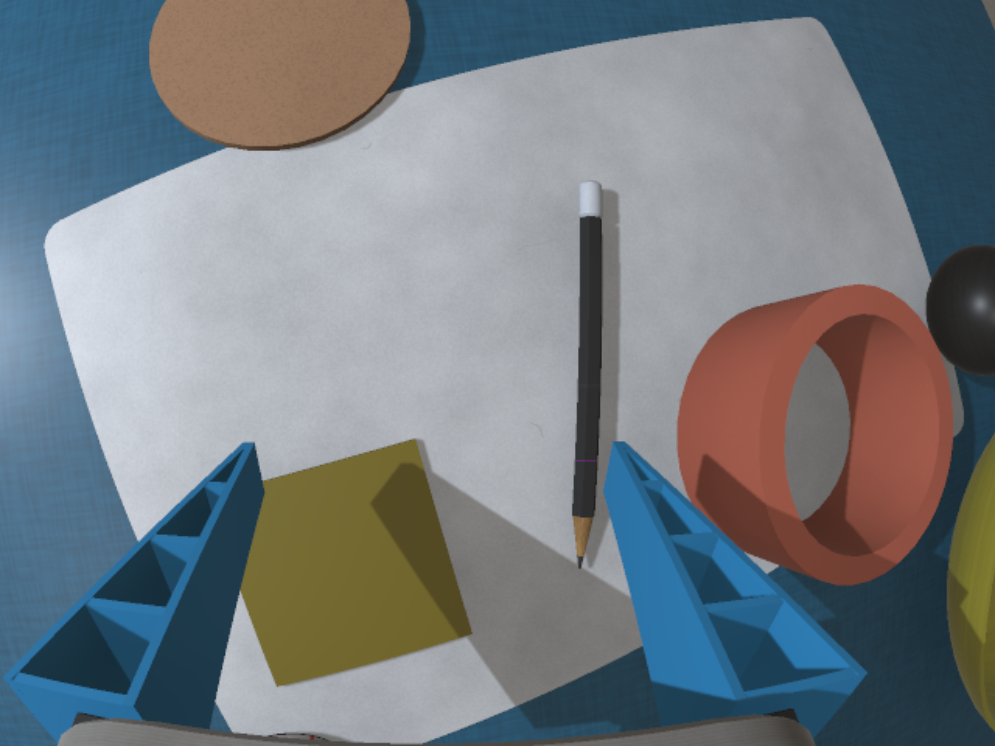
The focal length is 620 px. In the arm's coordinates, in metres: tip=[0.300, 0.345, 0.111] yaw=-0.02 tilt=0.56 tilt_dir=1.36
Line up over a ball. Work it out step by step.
Ball: at (983, 310)
Where the gripper would land: (419, 456)
Error right in the image ≈ 0.215 m
Error up in the image ≈ 0.047 m
Image right, in the arm's axes = (cos(yaw), sin(yaw)) = (cos(-0.02), sin(-0.02)) = (1.000, -0.020)
Image up, in the arm's axes = (-sin(yaw), cos(yaw)) = (0.020, 1.000)
Move = error right × image right + error up × image up = 0.215 × (1.000, -0.020) + 0.047 × (0.020, 1.000) = (0.216, 0.043) m
Goal = tip + move = (0.300, 0.345) + (0.216, 0.043) = (0.516, 0.388) m
Distance to move = √(0.216² + 0.043²) = 0.220 m
Already lined up (within 0.02 m)? 0.220 ≥ 0.02, so no
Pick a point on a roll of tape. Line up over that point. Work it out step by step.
Roll of tape: at (882, 437)
Where the gripper would land: (419, 456)
Error right in the image ≈ 0.173 m
Error up in the image ≈ -0.001 m
Image right, in the arm's axes = (cos(yaw), sin(yaw)) = (cos(-0.02), sin(-0.02)) = (1.000, -0.020)
Image up, in the arm's axes = (-sin(yaw), cos(yaw)) = (0.020, 1.000)
Move = error right × image right + error up × image up = 0.173 × (1.000, -0.020) + (-0.001) × (0.020, 1.000) = (0.173, -0.004) m
Goal = tip + move = (0.300, 0.345) + (0.173, -0.004) = (0.473, 0.341) m
Distance to move = √(0.173² + (-0.004)²) = 0.173 m
Already lined up (within 0.02 m)? 0.173 ≥ 0.02, so no
